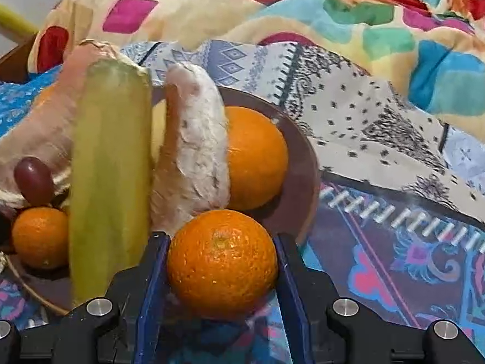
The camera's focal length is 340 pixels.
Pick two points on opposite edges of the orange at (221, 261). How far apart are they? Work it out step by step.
Physical size ~ 3.6 cm
Edges: (215, 209), (229, 320)
Apparent size = sqrt((229 - 215)**2 + (320 - 209)**2) = 112 px
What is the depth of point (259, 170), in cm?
16.3
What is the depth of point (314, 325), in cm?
7.3
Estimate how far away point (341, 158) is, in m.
0.212
